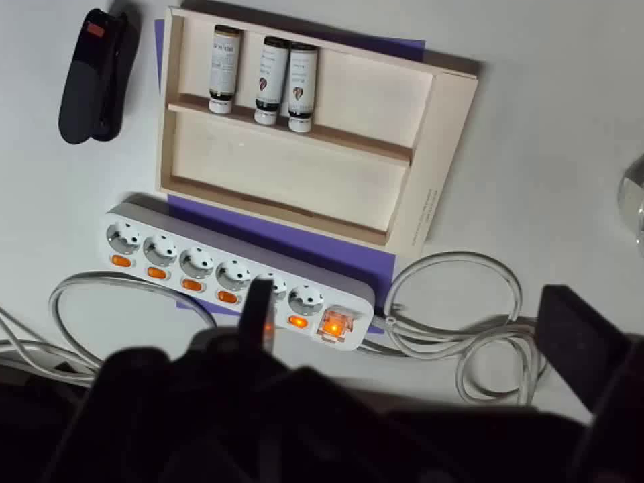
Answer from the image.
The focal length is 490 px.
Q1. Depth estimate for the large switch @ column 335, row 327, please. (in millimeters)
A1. roughly 548 millimeters

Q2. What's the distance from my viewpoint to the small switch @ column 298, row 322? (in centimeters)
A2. roughly 55 centimeters

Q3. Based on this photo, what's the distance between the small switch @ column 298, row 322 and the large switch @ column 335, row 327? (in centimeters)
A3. roughly 4 centimeters

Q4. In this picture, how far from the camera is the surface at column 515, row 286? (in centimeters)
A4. roughly 54 centimeters

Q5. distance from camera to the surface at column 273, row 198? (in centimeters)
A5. roughly 53 centimeters

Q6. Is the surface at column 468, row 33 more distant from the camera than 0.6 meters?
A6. nope

